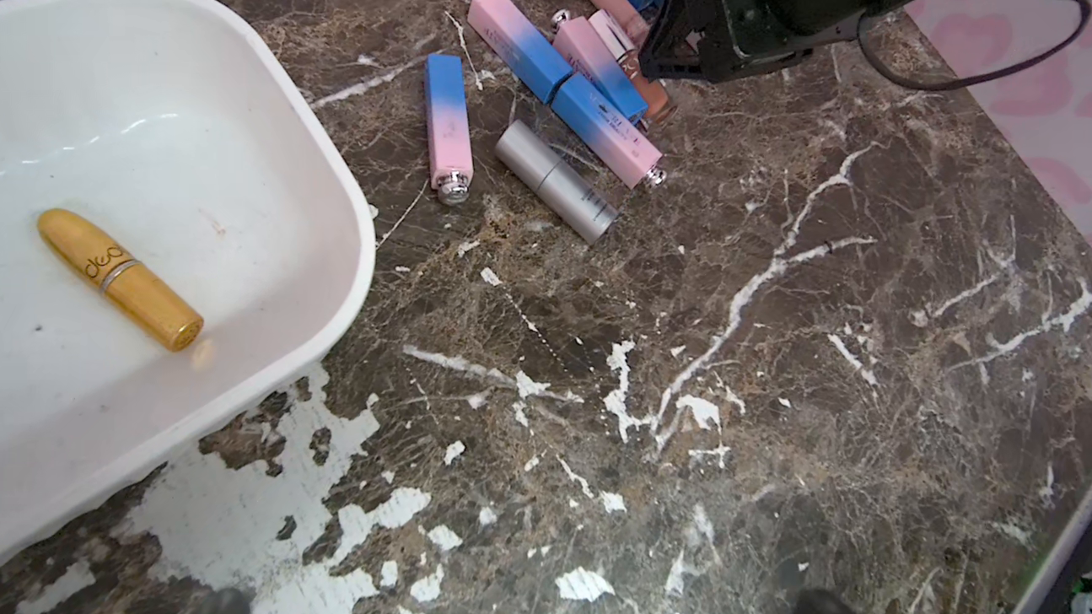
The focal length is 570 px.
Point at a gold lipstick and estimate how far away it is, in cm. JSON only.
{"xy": [104, 265], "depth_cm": 23.0}
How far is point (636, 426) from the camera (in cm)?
29.3
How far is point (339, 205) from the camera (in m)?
0.225
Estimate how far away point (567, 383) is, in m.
0.290
